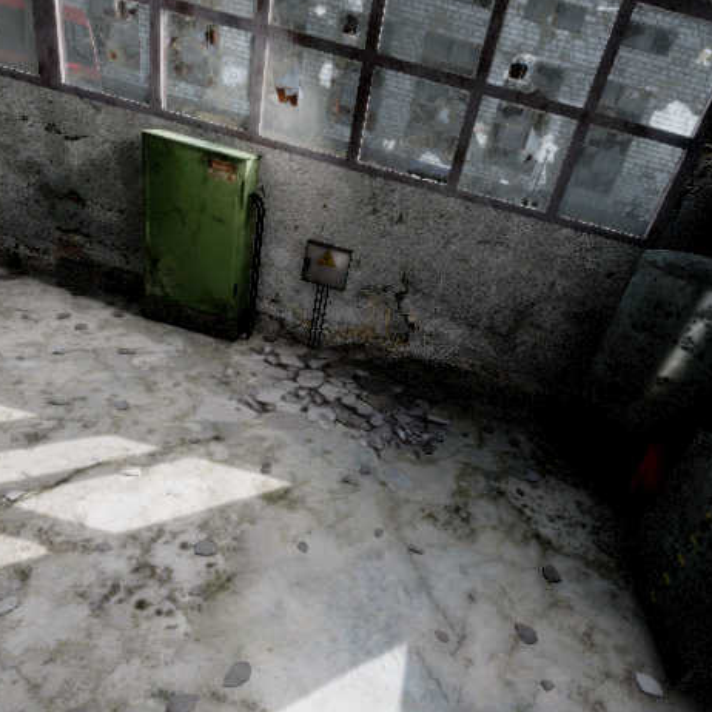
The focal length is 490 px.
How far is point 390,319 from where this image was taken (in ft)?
23.7

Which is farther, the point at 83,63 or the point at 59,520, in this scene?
the point at 83,63

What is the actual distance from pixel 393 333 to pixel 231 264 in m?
2.43

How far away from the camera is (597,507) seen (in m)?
5.44

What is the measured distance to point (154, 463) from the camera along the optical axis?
4891mm

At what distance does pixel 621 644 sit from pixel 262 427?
13.4 feet

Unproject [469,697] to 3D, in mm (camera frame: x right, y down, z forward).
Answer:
(814, 2438, 3332)

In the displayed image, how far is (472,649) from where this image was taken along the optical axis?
12.0ft

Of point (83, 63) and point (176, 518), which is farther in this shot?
point (83, 63)

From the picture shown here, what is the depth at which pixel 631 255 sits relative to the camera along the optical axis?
617 centimetres

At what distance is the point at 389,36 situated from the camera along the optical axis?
41067 millimetres

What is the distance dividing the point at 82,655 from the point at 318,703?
61.0 inches

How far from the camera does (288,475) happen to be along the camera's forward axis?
16.6 feet

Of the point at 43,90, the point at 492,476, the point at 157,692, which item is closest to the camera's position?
the point at 157,692

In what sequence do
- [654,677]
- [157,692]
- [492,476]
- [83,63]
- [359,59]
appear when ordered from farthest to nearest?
[83,63]
[359,59]
[492,476]
[654,677]
[157,692]

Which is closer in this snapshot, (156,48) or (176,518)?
(176,518)

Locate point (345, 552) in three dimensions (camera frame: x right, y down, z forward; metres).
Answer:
(-0.07, 1.75, 4.30)

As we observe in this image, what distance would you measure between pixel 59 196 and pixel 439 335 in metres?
5.73

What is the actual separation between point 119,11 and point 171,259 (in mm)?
50274

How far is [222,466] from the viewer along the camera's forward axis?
5.01m

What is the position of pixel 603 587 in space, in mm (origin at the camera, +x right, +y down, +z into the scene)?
(2365, 2215, 4401)

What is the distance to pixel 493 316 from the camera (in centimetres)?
689

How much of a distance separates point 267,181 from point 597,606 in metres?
6.22
